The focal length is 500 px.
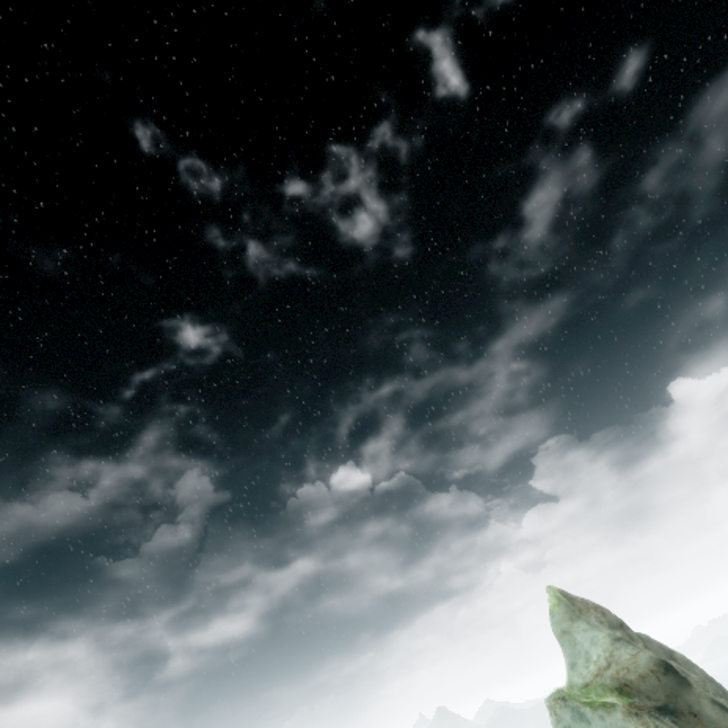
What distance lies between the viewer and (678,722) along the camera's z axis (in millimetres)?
29346

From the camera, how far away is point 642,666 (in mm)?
31567

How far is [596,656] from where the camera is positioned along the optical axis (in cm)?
3340

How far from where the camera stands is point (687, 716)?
29.6 metres

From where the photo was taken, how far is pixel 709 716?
29247 millimetres

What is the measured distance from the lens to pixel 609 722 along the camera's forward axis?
3013 centimetres

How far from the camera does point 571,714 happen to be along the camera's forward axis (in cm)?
3169

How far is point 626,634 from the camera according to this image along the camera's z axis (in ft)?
121

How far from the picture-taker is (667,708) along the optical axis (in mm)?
30143
